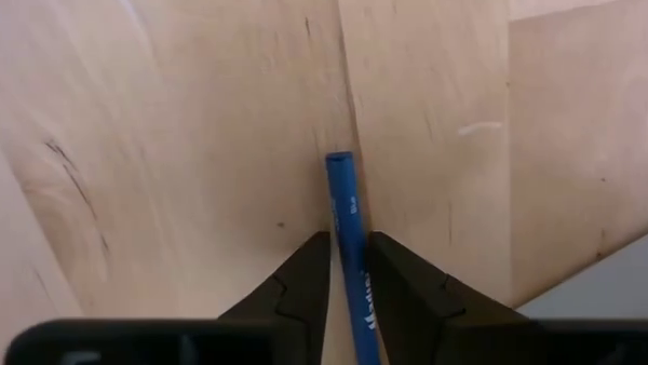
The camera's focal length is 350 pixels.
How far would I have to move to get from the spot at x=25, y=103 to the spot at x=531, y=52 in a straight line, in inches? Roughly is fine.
~5 inches
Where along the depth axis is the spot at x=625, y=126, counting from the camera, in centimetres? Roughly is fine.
Depth: 11 centimetres.
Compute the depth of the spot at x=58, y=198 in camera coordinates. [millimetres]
Close to 91 millimetres.
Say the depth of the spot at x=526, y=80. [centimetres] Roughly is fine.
Depth: 10 centimetres.
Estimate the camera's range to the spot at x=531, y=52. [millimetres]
Somewhere near 96 millimetres.
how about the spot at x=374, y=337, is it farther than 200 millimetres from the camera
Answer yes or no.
no
